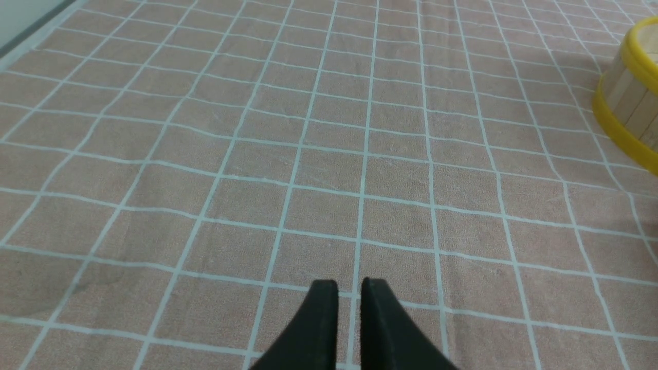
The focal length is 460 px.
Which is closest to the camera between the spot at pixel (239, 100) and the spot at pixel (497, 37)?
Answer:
The spot at pixel (239, 100)
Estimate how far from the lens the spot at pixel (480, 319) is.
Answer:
About 25.4 cm
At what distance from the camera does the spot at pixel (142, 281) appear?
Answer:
About 24.7 cm
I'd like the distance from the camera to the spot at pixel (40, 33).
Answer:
About 42.0 cm
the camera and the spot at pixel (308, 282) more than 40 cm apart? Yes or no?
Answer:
No
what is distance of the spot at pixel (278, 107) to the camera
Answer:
About 37.7 cm
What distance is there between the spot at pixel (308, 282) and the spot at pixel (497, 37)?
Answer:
About 39.9 cm
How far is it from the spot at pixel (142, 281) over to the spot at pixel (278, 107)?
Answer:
About 18.3 cm
